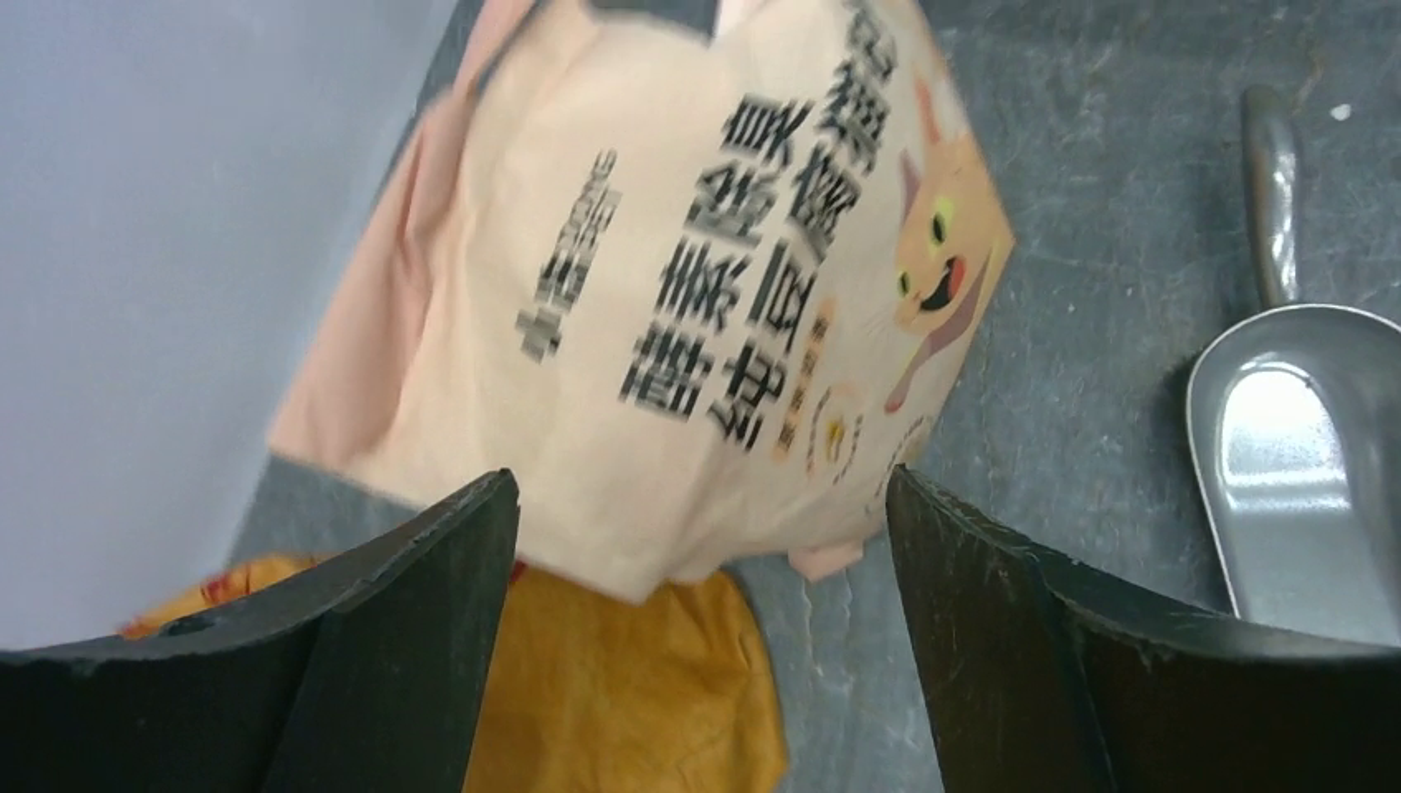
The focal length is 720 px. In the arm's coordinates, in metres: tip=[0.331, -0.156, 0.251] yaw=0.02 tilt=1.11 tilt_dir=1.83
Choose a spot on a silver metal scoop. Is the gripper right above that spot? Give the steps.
Silver metal scoop: pixel (1296, 375)
Spot straight below the gripper: (906, 509)
Error right in the image ≈ 0.169 m
Error up in the image ≈ 0.055 m
Image right, in the arm's axes = (cos(yaw), sin(yaw)) = (cos(0.02), sin(0.02)) = (1.000, 0.020)
Image up, in the arm's axes = (-sin(yaw), cos(yaw)) = (-0.020, 1.000)
Move = error right × image right + error up × image up = 0.169 × (1.000, 0.020) + 0.055 × (-0.020, 1.000) = (0.168, 0.058) m
New position = tip + move = (0.331, -0.156) + (0.168, 0.058) = (0.499, -0.098) m
Distance to move = √(0.168² + 0.058²) = 0.178 m
Lined up (within 0.02 m)? 0.178 ≥ 0.02, so no
